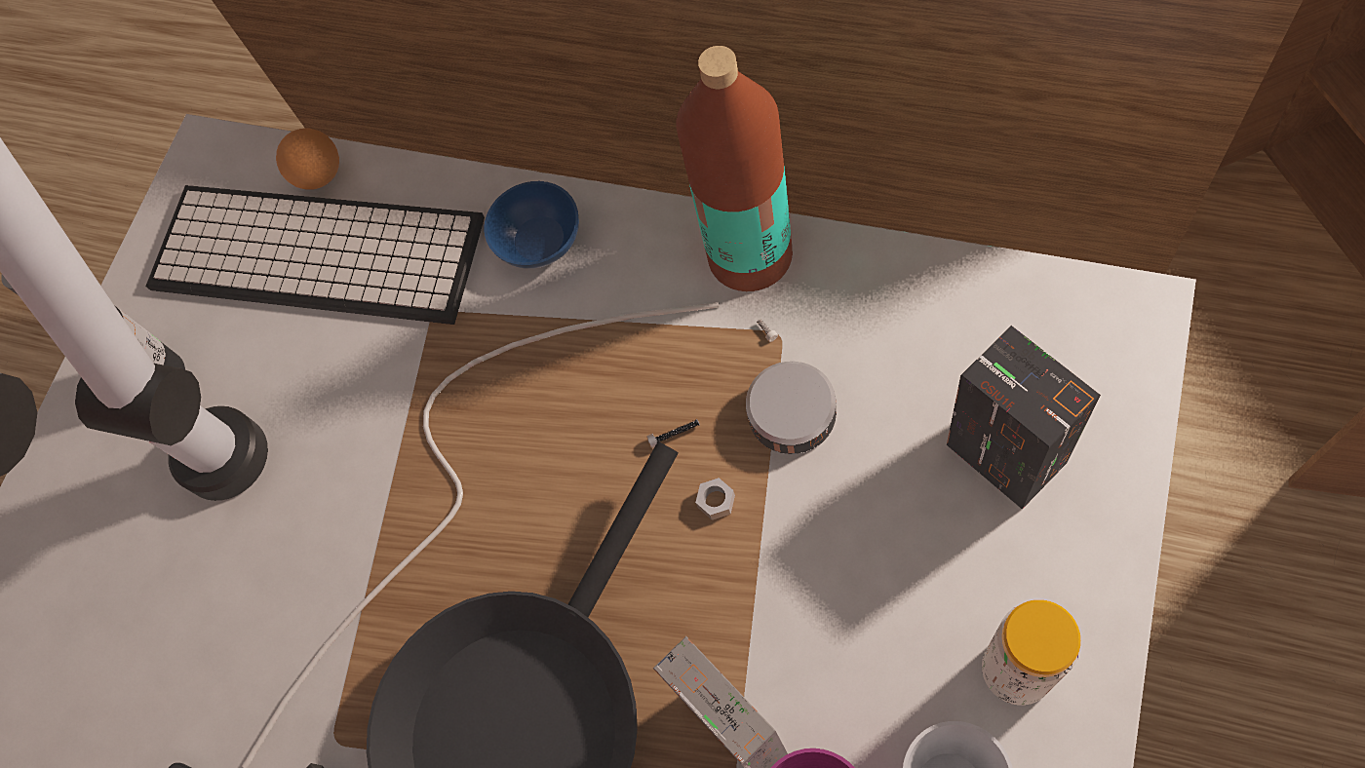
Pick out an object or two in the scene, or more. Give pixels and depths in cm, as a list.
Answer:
- box (1019, 416): 93.0 cm
- bowl (531, 224): 125.7 cm

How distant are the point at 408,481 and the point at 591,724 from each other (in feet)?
1.002

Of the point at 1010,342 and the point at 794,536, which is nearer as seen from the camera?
the point at 1010,342

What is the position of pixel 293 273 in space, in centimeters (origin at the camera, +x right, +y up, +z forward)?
(-41.7, 11.9, 125.8)

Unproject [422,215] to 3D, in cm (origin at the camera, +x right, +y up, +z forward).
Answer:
(-28.0, 18.1, 126.4)

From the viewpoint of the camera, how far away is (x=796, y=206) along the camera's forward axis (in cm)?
148.5

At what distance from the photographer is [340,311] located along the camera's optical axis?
4.091ft

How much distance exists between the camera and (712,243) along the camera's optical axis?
112.8cm

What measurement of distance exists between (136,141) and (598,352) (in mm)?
1646

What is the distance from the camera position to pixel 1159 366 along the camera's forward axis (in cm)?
110.4

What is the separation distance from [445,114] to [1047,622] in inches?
39.53

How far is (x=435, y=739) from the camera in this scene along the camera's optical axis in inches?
41.57

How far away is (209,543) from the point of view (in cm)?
116.7

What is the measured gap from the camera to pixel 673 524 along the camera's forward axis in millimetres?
1108

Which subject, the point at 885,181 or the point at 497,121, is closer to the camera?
the point at 885,181

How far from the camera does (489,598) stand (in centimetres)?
106.0

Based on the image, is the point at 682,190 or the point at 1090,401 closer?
the point at 1090,401

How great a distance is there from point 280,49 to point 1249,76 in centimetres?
110.6
